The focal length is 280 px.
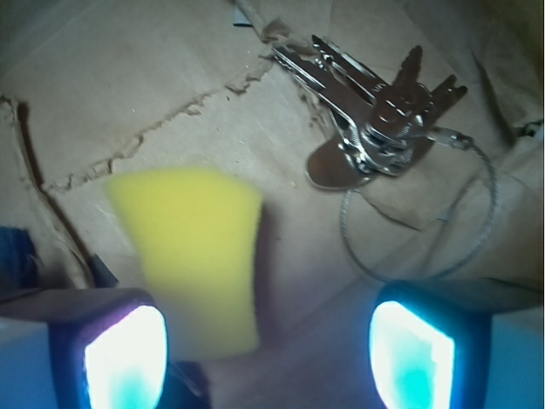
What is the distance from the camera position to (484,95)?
10.3cm

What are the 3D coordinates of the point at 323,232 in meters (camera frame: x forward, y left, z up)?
(0.105, -0.024, -0.009)

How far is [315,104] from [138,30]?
7.8 centimetres

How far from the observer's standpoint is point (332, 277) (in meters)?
0.10

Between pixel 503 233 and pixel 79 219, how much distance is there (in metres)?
0.15

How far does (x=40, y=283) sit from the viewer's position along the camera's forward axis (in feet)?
0.32

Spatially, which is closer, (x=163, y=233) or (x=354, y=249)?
(x=163, y=233)

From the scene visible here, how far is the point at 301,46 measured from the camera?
10.8 centimetres

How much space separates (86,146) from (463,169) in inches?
5.77

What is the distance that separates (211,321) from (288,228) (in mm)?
44

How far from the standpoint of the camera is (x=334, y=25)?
0.11 metres

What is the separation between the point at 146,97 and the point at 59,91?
37 mm

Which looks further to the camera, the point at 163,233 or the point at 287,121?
the point at 287,121

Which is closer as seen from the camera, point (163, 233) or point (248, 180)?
point (163, 233)

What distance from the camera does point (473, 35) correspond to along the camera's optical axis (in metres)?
0.10

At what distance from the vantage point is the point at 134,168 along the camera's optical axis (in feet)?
0.35

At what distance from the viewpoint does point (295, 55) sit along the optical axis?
10.8 cm

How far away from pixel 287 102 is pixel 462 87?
0.232 ft

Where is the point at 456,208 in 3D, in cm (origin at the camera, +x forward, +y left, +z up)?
(10.2, -7.4, 0.0)

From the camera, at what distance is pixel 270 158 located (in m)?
0.11

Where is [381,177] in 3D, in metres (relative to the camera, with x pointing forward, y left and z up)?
(0.105, -0.046, 0.011)
